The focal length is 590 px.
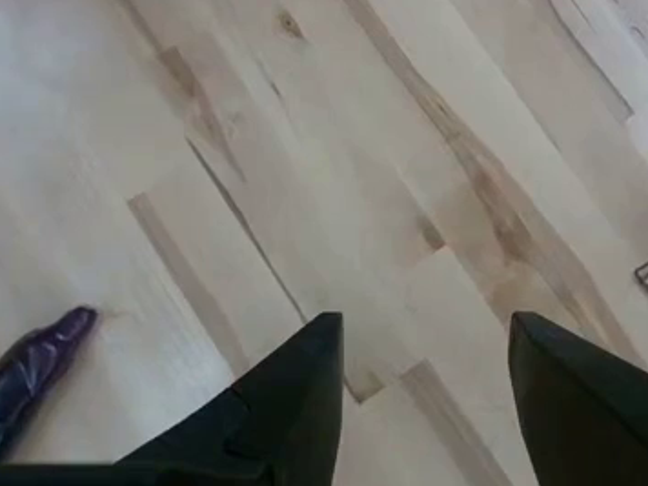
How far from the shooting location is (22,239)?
1.034 feet

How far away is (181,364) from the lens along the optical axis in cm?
30.5

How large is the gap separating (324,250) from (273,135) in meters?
0.07

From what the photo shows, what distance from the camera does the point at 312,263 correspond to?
0.32m

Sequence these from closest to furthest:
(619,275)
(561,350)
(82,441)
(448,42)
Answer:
(561,350)
(82,441)
(619,275)
(448,42)

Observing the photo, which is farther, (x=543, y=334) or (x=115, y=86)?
(x=115, y=86)

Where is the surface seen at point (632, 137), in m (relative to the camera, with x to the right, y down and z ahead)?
(0.184, -0.063, 0.336)

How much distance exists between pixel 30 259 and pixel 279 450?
0.29 m

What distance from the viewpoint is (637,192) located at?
33.0 cm

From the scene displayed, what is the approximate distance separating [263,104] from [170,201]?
73mm

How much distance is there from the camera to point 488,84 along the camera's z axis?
0.34m

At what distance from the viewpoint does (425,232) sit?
322 mm

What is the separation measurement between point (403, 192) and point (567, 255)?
0.10m

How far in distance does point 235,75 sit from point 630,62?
23.7cm

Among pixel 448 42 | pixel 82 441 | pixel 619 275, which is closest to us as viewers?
pixel 82 441

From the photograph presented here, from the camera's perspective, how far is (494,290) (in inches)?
12.45

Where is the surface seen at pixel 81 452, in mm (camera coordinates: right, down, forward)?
(-115, 100, 296)

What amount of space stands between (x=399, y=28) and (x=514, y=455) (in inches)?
9.73

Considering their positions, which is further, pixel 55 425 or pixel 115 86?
pixel 115 86

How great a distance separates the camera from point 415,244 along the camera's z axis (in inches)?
12.61

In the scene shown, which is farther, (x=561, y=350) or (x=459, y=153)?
(x=459, y=153)

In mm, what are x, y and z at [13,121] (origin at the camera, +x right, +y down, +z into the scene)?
(-161, -64, 328)

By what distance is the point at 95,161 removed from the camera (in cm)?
32.5
